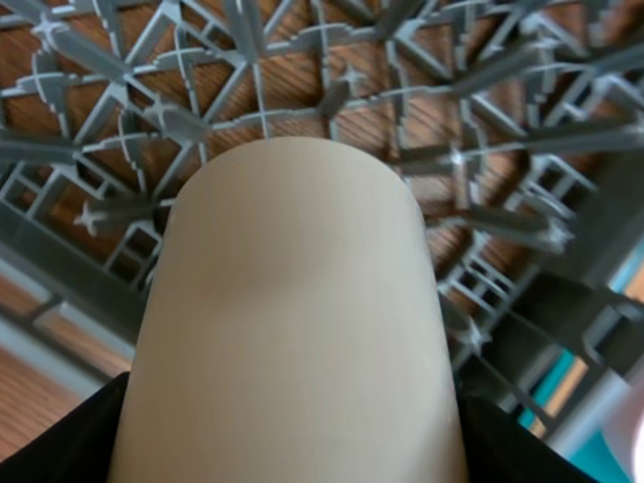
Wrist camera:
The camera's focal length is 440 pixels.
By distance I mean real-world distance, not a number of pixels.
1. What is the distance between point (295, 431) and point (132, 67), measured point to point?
Approximately 23.2 centimeters.
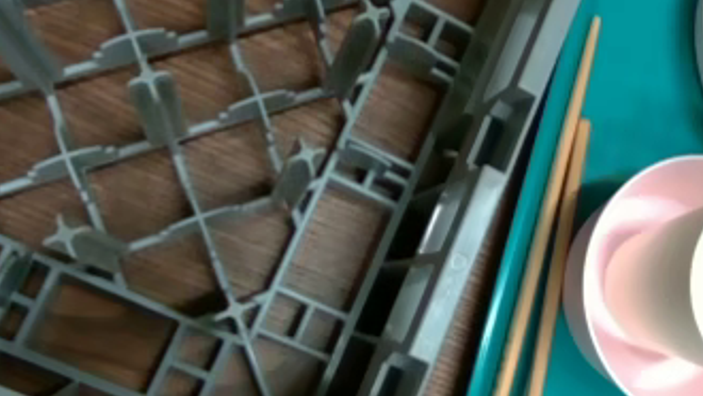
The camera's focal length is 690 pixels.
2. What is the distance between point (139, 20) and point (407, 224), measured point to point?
Approximately 14.6 centimeters.
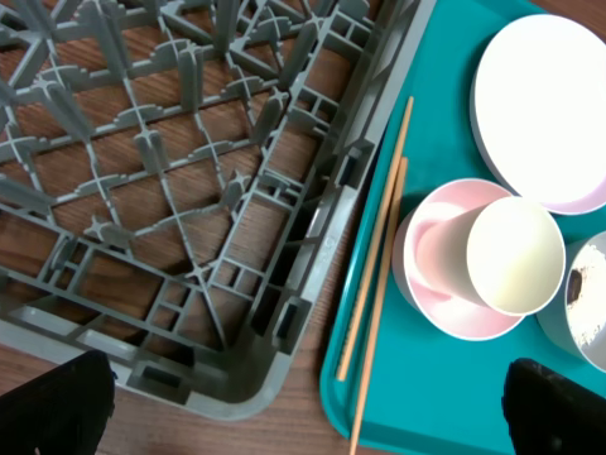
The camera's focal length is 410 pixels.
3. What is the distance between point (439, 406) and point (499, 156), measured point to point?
Approximately 22.0 centimeters.
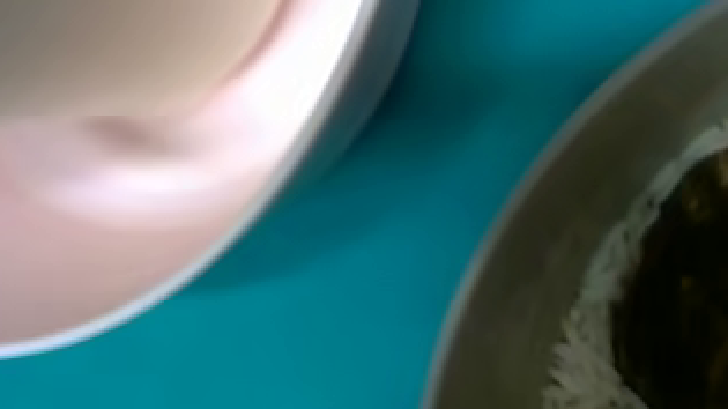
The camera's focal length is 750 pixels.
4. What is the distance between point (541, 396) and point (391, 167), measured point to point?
Approximately 4.6 centimeters.
